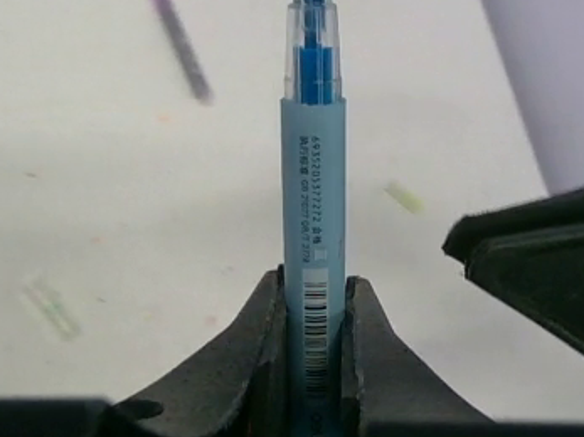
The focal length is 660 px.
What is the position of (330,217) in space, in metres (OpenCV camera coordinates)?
(0.007, 0.000, 0.114)

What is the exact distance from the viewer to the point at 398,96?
2.195 feet

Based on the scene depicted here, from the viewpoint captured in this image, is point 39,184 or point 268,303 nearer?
point 268,303

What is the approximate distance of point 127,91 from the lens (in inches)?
18.89

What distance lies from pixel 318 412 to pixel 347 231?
1.466 feet

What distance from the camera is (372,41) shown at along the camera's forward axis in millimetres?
676

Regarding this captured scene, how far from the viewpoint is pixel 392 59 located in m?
0.686

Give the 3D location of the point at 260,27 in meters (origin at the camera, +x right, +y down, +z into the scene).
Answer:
(-0.027, -0.168, 0.582)

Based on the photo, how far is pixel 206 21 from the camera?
0.546 metres

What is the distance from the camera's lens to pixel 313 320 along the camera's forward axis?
0.119m

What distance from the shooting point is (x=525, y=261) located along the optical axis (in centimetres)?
19.0

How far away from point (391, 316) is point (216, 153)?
20.3cm

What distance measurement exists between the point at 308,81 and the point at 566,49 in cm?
81.8

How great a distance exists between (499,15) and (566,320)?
0.792m

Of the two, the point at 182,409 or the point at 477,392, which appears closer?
the point at 182,409

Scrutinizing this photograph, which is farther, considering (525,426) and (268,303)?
(268,303)

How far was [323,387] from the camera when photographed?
122 millimetres
